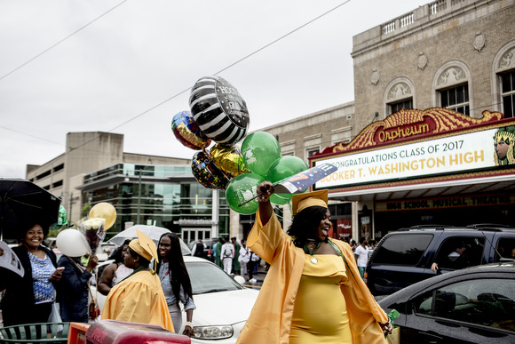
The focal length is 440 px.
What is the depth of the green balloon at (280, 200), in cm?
377.5
